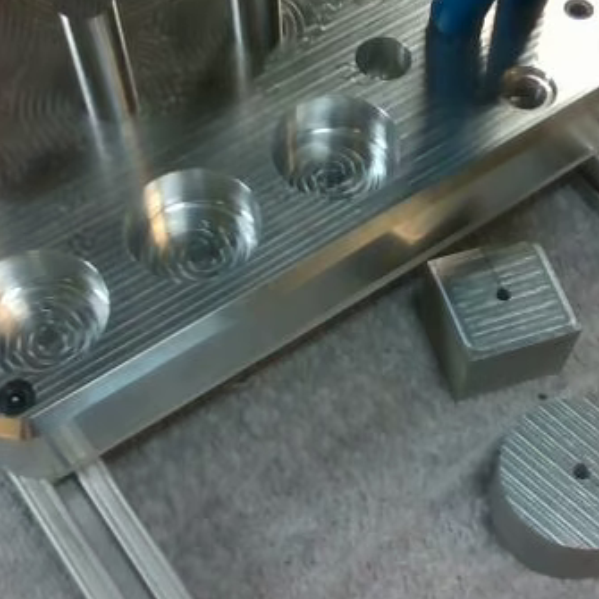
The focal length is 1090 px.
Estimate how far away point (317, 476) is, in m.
0.35
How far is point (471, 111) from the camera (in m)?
0.35
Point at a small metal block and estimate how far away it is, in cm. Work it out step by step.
Position in the image: (503, 324)
Opposite edges: (429, 334), (566, 298)
Apparent span = √((566 − 429)² + (334 − 298)²) = 142 px
Actual span ≈ 4.7 cm
Depth = focal length × actual span ÷ apparent span = 1090 × 4.7 ÷ 142 = 36.1 cm
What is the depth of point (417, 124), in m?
0.35
